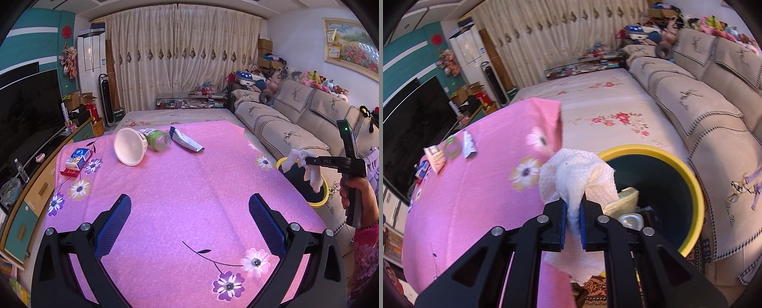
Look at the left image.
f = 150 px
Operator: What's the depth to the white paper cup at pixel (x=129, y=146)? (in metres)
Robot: The z-distance from the camera to the white paper cup at pixel (x=129, y=146) is 0.334m.
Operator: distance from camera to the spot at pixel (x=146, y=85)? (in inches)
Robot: In this image, the depth of the spot at pixel (x=146, y=85) is roughly 96.7in.
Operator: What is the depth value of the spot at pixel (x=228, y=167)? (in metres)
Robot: The depth of the spot at pixel (x=228, y=167) is 0.346m.
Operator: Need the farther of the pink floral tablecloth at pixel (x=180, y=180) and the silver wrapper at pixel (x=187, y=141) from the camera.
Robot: Of the two, the pink floral tablecloth at pixel (x=180, y=180) and the silver wrapper at pixel (x=187, y=141), the farther is the silver wrapper.
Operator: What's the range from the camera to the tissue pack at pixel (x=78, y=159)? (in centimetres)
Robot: The tissue pack at pixel (x=78, y=159) is at a depth of 31.6cm.
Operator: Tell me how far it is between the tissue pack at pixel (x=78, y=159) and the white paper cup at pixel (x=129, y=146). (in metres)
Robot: The straight-line distance between the tissue pack at pixel (x=78, y=159) and the white paper cup at pixel (x=129, y=146) is 0.162m.
